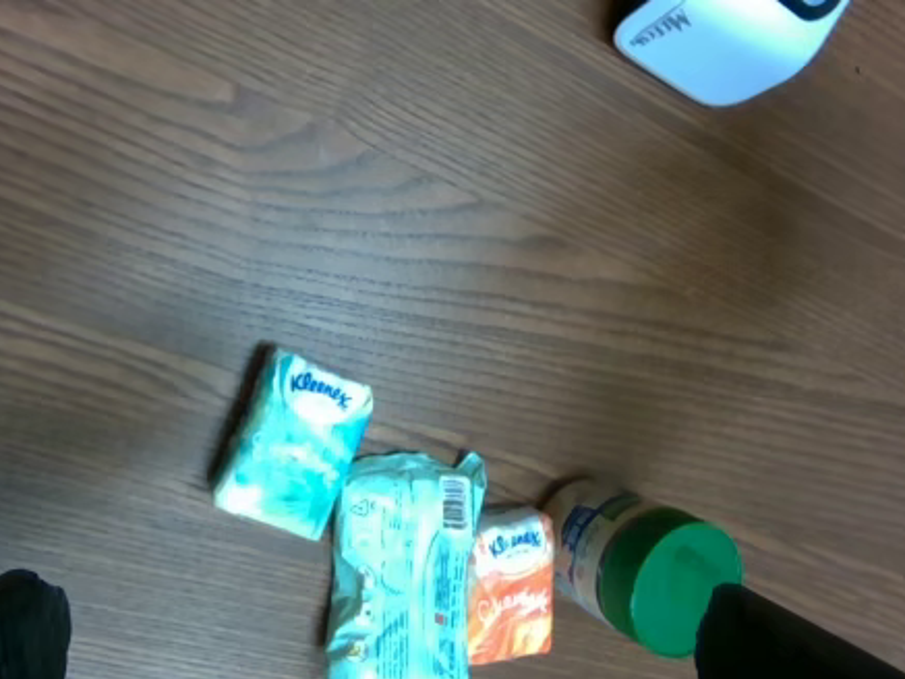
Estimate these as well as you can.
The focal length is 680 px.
how do i move the hand so it points straight at the white scanner at column 725, row 48, left/right and up/down
I need it in centimetres. Answer in JSON. Positive means right and down. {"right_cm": 17.5, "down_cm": -7.1}
How much reach is still needed along the approach axis to get level with the green-lidded bottle at column 647, row 559 in centimetres? Answer in JSON. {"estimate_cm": 16.2}
Going 18 cm along the direction the fingers point: short of the white scanner at column 725, row 48 still? Answer in JSON. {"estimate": true}
Tell me the sideways distance I'd have to cover to line up with the green-lidded bottle at column 647, row 559. I need it in centimetres. Answer in JSON. Positive means right. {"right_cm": 12.2}
